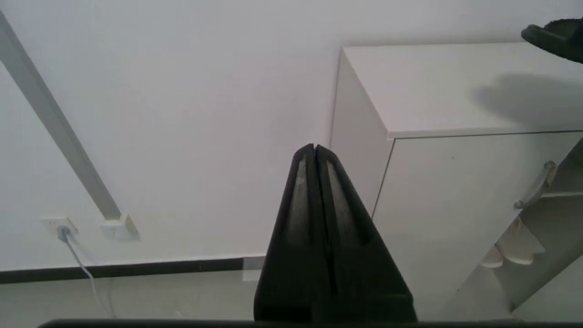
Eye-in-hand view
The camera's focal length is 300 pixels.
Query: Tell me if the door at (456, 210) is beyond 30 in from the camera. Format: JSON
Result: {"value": false}
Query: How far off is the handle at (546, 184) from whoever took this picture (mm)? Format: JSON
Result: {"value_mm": 401}
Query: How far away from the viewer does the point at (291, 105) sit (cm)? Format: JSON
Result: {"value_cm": 60.5}
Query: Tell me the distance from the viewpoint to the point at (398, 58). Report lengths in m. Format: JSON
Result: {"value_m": 0.487}
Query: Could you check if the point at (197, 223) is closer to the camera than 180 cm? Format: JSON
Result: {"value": true}
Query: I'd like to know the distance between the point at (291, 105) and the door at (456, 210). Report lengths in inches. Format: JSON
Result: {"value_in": 13.8}
